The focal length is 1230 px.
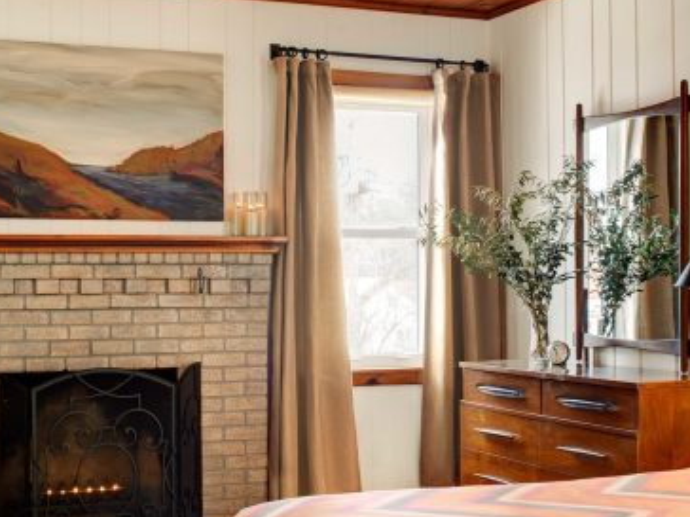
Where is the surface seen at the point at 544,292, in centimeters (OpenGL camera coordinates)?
(86, -15, -530)

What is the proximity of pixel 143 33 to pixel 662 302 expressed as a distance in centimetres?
262

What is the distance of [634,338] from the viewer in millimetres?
5142

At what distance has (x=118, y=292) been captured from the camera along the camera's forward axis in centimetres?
546

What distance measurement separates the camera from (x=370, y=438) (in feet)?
19.9

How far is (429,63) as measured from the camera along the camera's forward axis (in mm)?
6232

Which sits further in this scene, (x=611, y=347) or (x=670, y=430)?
(x=611, y=347)

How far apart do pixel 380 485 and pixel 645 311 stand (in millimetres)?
1717

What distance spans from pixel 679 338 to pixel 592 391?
0.53m

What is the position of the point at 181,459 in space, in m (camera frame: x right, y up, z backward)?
(-0.72, -0.89, -5.40)

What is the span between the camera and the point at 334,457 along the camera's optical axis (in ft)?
19.2

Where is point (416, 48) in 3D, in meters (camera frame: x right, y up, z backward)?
(0.36, 1.06, -6.23)

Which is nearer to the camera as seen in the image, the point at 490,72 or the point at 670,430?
the point at 670,430

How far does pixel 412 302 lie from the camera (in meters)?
6.25

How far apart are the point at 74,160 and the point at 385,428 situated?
79.2 inches

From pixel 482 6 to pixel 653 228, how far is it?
1796mm

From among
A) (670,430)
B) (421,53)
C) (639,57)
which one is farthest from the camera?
(421,53)

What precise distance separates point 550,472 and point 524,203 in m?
1.58

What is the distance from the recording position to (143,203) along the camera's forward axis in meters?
5.59

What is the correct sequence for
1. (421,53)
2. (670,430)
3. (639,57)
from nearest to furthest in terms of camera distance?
(670,430) → (639,57) → (421,53)

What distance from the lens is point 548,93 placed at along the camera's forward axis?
5894 mm

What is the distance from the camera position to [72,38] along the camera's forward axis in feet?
18.2
